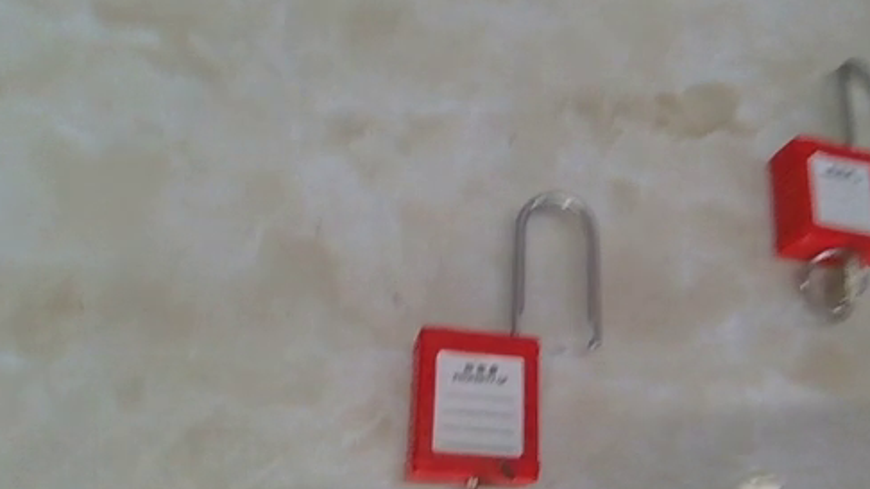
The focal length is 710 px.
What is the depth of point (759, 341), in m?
0.26
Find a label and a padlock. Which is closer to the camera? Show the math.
Label: pixel (478, 407), depth ~ 21.2 cm
Padlock: pixel (829, 183), depth ~ 27.0 cm
Depths: 21.2 < 27.0
Closer: label
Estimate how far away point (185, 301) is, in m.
0.23
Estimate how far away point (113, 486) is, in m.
0.20
